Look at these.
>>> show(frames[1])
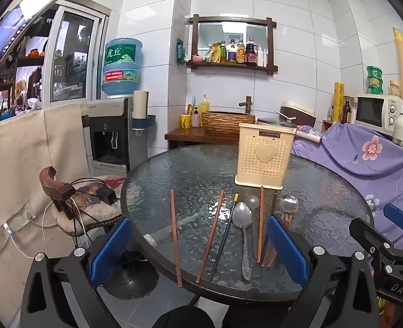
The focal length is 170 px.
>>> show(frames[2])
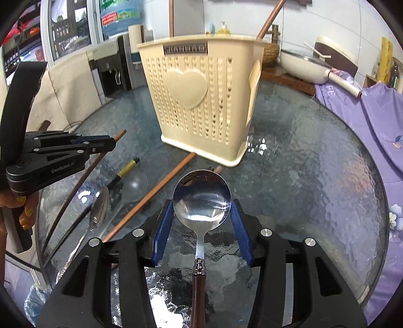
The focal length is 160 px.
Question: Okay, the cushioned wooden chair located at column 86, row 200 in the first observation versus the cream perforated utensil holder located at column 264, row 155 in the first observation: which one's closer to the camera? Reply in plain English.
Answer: The cream perforated utensil holder is nearer the lens.

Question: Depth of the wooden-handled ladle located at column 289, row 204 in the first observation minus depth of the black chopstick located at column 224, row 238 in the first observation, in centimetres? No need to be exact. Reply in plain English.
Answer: Close to 5 cm.

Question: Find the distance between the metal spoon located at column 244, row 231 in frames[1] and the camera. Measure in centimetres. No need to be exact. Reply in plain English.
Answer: That's 27 cm.

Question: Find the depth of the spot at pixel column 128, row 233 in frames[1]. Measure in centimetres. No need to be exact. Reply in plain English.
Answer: I'd estimate 10 cm.

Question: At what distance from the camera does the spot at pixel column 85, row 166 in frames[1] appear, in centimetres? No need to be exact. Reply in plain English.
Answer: It's 94 cm away.

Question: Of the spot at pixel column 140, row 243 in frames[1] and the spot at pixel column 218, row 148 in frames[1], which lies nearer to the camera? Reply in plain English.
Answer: I'd say the spot at pixel column 140, row 243 in frames[1].

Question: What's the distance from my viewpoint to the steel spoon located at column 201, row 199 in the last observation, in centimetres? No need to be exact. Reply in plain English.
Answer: The steel spoon located at column 201, row 199 in the last observation sits about 12 cm away.

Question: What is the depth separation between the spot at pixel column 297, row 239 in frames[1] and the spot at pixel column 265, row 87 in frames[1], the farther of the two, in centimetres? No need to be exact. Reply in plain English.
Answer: by 118 cm

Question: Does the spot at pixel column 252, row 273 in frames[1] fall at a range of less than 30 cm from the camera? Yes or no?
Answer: Yes.

